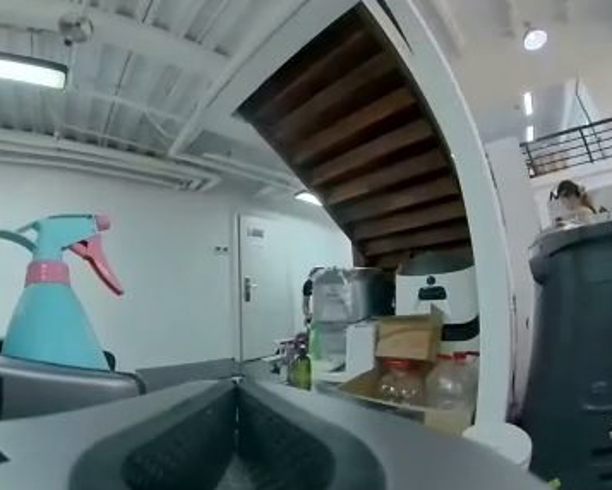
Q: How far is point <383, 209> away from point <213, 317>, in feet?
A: 7.4 ft.
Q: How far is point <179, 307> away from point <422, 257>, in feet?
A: 8.0 ft.
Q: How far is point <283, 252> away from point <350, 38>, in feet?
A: 9.8 ft.
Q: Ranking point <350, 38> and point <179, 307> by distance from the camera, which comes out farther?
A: Point <179, 307>.
